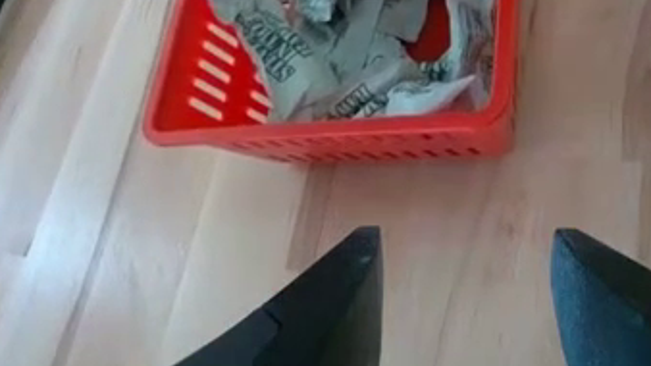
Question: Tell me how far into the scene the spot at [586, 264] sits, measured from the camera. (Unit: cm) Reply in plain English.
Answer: From the lens, the spot at [586, 264] is about 8.6 centimetres away.

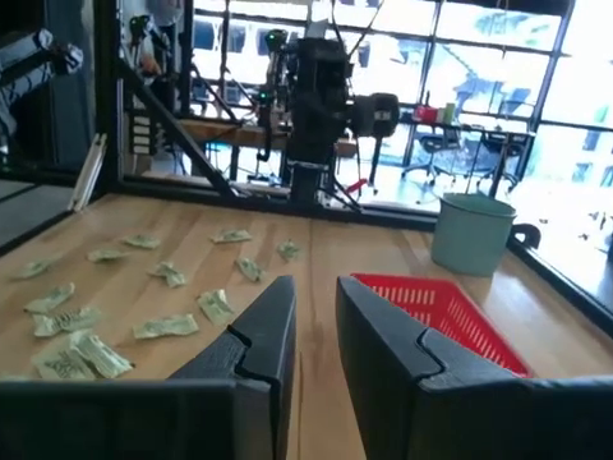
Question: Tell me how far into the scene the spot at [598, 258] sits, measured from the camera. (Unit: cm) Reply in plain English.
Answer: From the lens, the spot at [598, 258] is about 349.3 centimetres away.

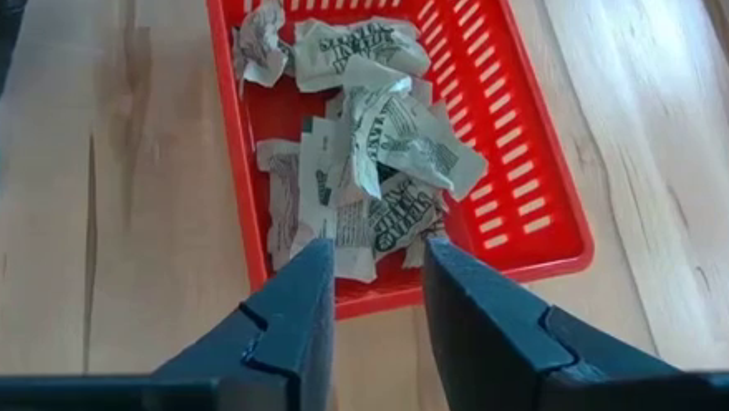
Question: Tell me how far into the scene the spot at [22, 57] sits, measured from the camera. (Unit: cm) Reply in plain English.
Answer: From the lens, the spot at [22, 57] is about 20.7 centimetres away.

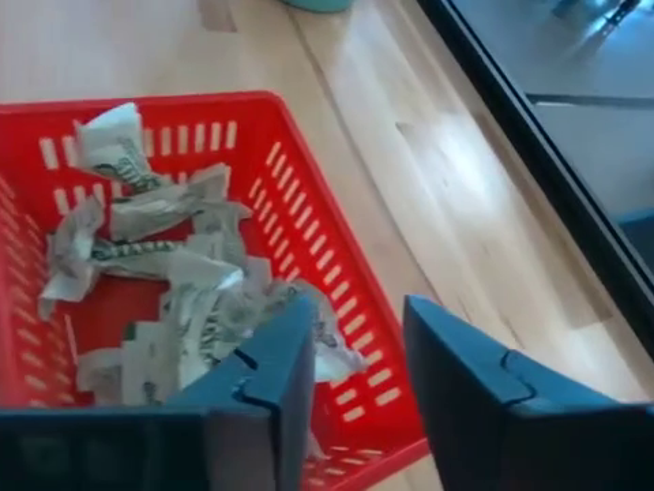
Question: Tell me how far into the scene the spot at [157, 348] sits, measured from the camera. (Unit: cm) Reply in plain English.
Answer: From the lens, the spot at [157, 348] is about 15.4 centimetres away.

